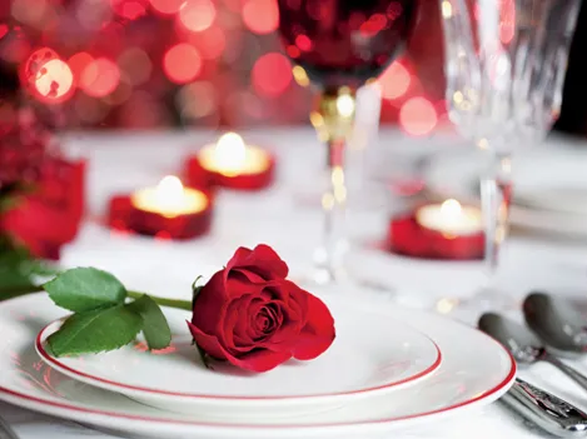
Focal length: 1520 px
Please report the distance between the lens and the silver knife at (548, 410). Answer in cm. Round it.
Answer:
66cm.
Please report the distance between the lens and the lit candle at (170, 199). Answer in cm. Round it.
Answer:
101cm.
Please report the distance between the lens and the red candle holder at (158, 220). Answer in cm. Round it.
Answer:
100cm.
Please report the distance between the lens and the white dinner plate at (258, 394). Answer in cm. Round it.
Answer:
62cm.
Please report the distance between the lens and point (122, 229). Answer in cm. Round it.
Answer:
102cm.
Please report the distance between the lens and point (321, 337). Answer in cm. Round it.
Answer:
66cm.
